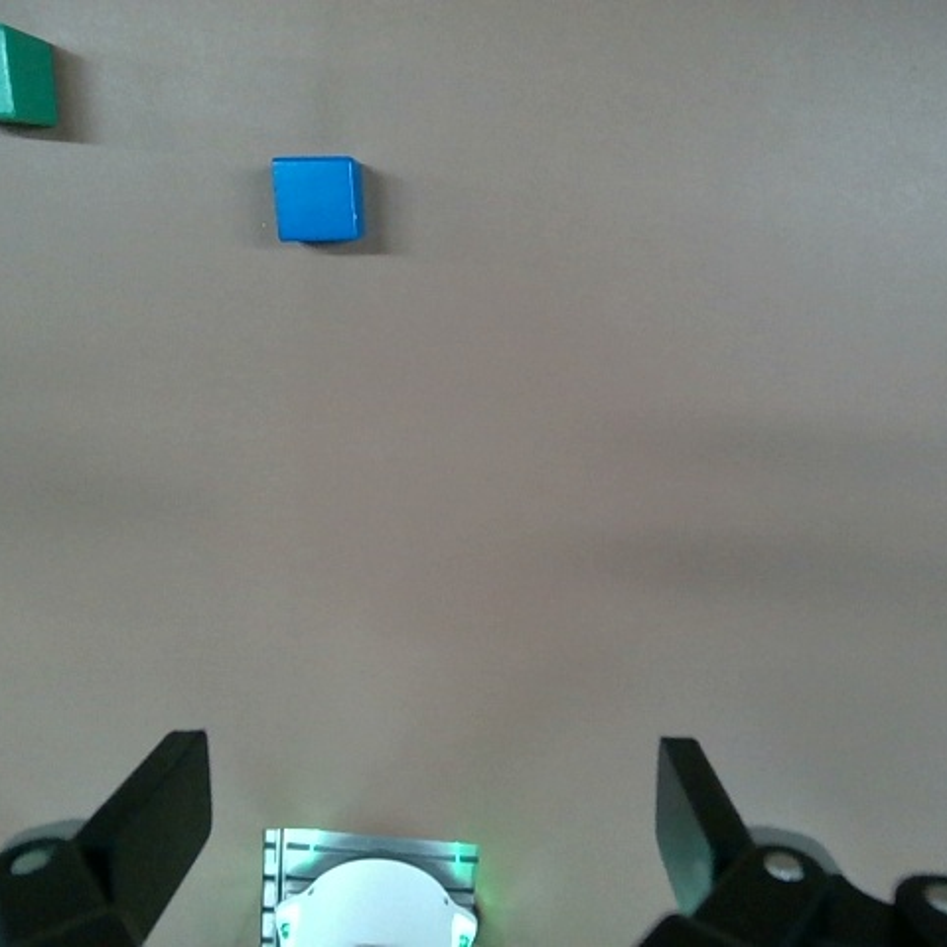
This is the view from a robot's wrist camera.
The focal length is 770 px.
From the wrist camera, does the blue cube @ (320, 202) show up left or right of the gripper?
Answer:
Left
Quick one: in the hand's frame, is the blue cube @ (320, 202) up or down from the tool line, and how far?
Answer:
192 millimeters up
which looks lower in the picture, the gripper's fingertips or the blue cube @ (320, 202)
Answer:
The gripper's fingertips
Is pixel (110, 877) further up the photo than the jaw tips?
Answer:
No
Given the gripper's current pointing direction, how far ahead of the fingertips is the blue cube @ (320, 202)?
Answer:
About 331 millimeters
